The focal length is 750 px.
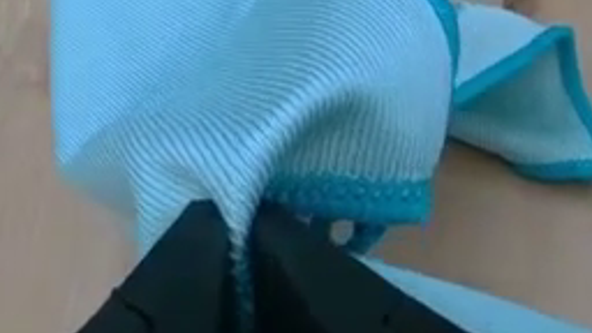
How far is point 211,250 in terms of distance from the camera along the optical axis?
8.8cm

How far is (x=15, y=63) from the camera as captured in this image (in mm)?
340

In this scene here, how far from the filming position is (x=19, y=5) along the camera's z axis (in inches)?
14.10

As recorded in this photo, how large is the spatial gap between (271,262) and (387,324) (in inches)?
0.82

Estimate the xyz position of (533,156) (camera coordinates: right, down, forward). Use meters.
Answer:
(0.083, -0.004, 0.286)

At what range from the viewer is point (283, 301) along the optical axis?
86 millimetres

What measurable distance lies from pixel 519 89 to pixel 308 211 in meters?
0.18

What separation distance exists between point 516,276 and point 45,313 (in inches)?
6.73

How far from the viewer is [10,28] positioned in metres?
0.35

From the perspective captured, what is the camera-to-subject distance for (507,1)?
33.8 centimetres

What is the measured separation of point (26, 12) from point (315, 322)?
32.6 centimetres

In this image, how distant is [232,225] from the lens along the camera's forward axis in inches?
3.92

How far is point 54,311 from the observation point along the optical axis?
0.28 m

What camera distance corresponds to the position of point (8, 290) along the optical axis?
28.3 centimetres

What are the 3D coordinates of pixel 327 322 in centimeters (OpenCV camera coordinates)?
(0.3, 1.4, 7.3)

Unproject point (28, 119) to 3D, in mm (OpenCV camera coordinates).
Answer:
(-120, -21, 323)
